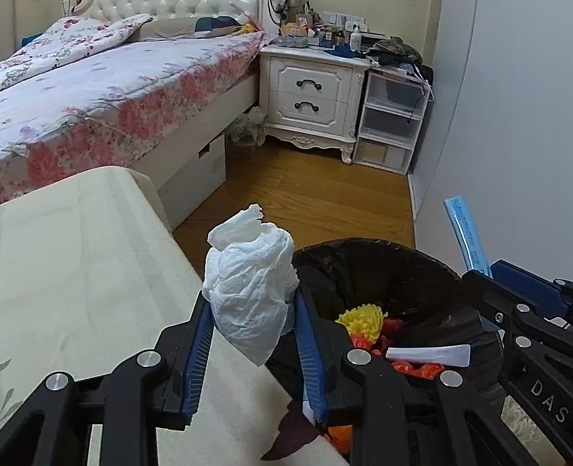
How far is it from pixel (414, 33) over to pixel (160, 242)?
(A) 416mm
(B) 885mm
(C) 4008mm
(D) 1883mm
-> D
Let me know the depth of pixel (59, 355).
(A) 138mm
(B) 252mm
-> A
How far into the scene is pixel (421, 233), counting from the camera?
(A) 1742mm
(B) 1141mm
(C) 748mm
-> B
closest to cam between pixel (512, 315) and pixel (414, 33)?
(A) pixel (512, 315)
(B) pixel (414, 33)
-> A
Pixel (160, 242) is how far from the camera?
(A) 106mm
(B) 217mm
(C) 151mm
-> B
